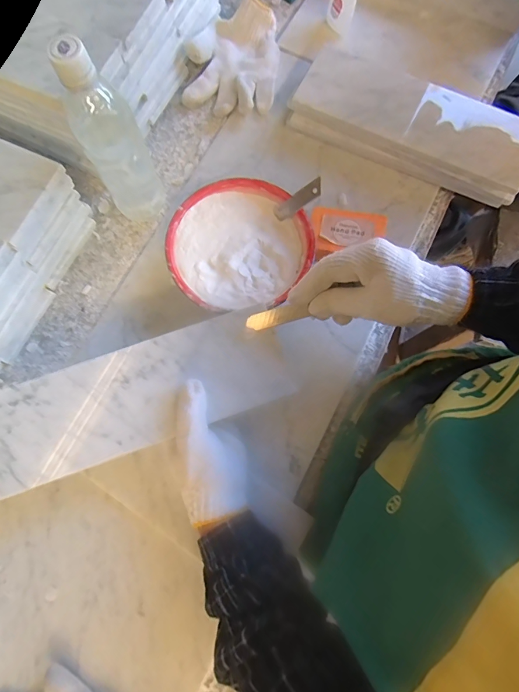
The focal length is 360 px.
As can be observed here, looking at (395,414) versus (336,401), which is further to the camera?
(336,401)

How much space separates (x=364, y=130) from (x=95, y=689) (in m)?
0.687

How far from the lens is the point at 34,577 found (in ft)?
1.261

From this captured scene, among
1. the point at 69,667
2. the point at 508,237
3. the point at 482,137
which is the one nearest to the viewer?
the point at 69,667

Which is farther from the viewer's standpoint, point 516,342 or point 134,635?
point 134,635

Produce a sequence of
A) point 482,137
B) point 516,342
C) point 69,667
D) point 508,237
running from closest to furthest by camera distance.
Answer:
point 516,342
point 69,667
point 482,137
point 508,237

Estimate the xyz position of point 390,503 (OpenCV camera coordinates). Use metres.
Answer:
(0.085, 0.103, 0.238)

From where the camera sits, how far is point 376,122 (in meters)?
0.459

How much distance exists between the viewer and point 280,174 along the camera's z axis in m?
0.492

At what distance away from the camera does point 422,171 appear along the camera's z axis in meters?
0.468

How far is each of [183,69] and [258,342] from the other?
0.419 m

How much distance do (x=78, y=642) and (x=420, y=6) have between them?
0.921 meters

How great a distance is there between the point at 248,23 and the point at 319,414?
0.551 metres

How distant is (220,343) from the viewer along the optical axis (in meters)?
0.378

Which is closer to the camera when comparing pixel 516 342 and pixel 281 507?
pixel 516 342

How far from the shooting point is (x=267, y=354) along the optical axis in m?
0.379

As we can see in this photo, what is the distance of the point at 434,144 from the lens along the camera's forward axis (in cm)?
45.3

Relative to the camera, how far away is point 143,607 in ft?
1.261

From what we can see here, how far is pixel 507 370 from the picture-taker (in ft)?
0.874

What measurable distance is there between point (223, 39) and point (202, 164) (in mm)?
194

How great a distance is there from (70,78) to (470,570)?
43.1cm

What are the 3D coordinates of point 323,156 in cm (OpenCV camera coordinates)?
(8.6, -25.6, 49.1)

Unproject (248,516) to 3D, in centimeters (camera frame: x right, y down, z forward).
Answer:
(-1.1, 16.3, 34.8)
